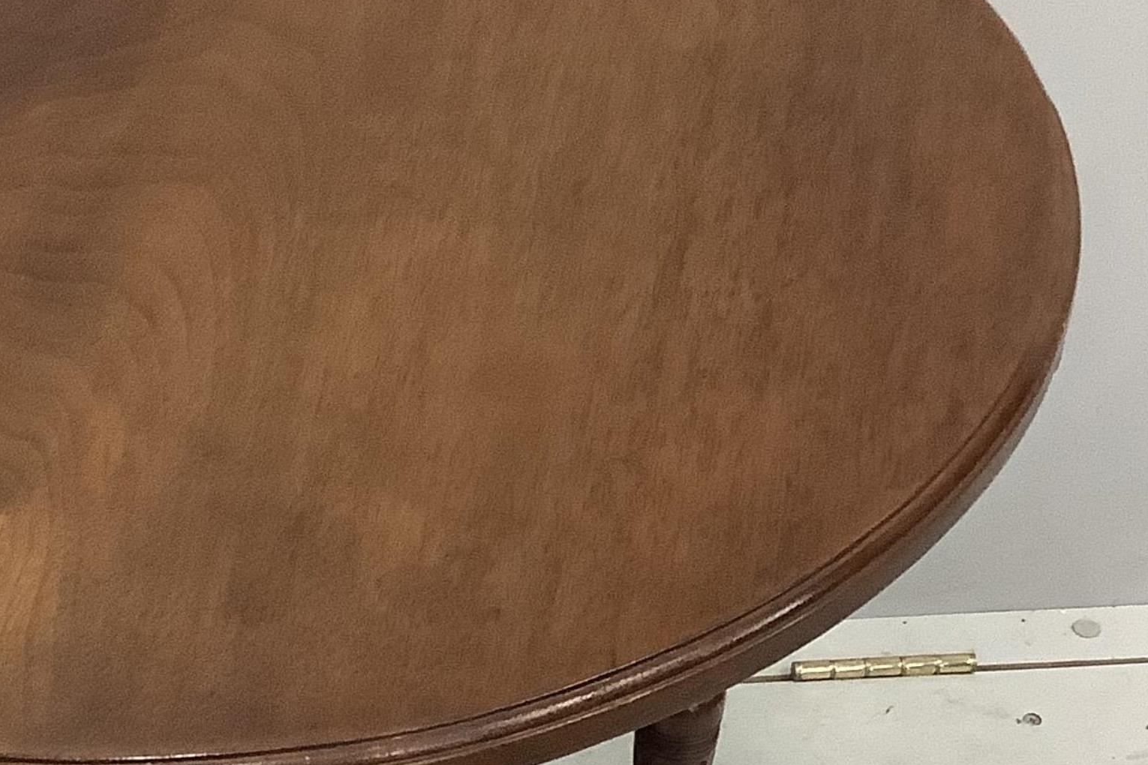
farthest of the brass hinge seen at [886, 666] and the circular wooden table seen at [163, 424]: The brass hinge
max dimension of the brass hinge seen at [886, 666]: 0.1 m
